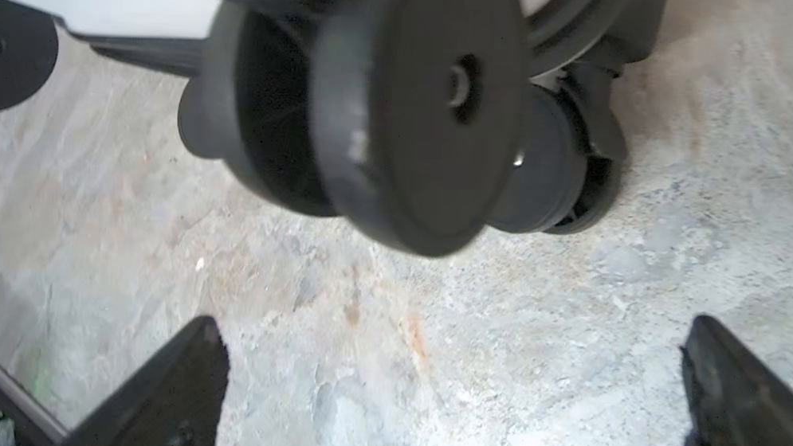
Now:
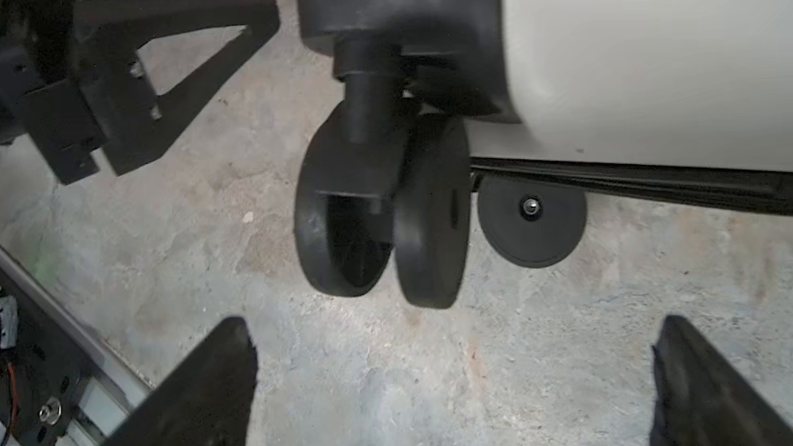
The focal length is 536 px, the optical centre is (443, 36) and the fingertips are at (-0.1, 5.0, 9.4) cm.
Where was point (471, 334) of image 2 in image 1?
[409, 309]
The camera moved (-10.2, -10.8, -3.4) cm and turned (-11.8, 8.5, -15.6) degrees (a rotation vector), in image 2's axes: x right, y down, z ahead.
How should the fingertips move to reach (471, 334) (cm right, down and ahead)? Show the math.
Same point in image 1: (409, 309)
Lens distortion: small
With the camera's turn undone = (409, 309) rotated by (11.8, -8.5, 15.6) degrees = (279, 160)
Disparity in x = 279 - 471 = -192 px
Pixels from centre = 279 - 443 = -164 px
Depth = (focal length × move right - pixels from centre × move ahead) / disparity = (536 × (-10.2) - (-164) × (-3.4)) / (-192) = (-5467.2 - 557.6) / (-192) = -6024.8 / (-192) = 31.4 cm
Right of the camera ≈ 1.7 cm
Down from the camera ≈ 16.3 cm
From the fingertips = (right, down, depth) - fingertips = (1.7, 16.3, 31.4) - (-0.1, 5.0, 9.4) = (1.8, 11.3, 22.0) cm
Between the fingers? no
